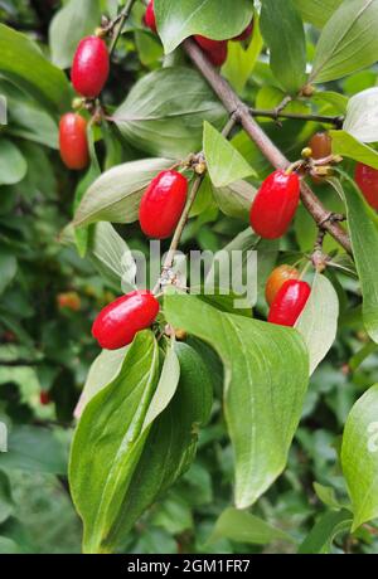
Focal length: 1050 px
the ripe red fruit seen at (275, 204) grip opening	1.0 cm
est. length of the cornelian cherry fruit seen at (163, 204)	1.8 cm
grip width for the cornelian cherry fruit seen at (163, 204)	1.1 cm
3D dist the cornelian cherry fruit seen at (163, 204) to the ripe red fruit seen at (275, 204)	2.9 cm
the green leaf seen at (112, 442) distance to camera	24.0 cm
